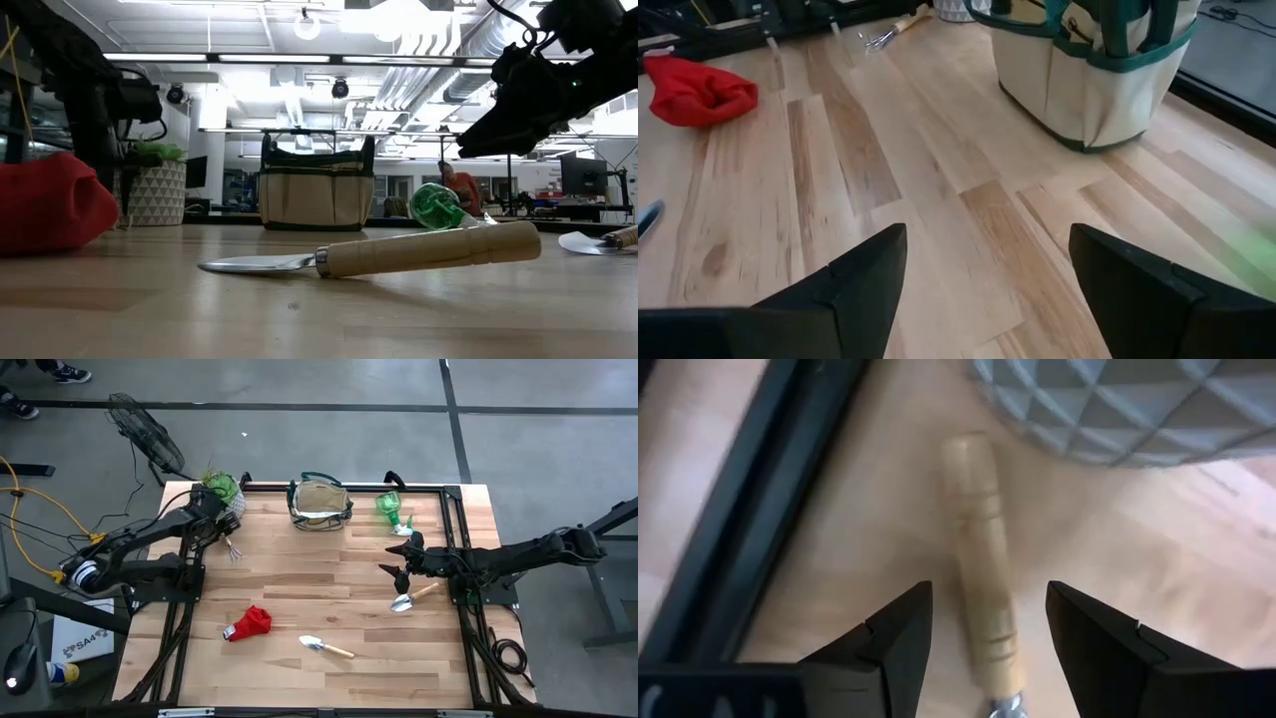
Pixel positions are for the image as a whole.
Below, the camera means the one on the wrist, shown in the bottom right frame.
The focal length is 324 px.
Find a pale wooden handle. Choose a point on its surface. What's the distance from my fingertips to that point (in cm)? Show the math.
Where the fingertips would meet: pixel (989, 598), depth ~ 11.0 cm
Pale wooden handle: pixel (982, 588), depth ~ 12.7 cm
Forward = object depth - fingertip depth = 12.7 - 11.0 = 1.7 cm
Right of the fingertips ~ -0.1 cm
Down from the fingertips ~ 0.0 cm
Straight-line distance = sqrt(forward**2 + right**2 + down**2) = sqrt(1.7**2 + (-0.1)**2 + 0.0**2) = 1.7 cm
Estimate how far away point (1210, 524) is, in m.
0.158
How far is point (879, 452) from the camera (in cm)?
11.9
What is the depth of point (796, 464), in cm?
10.1
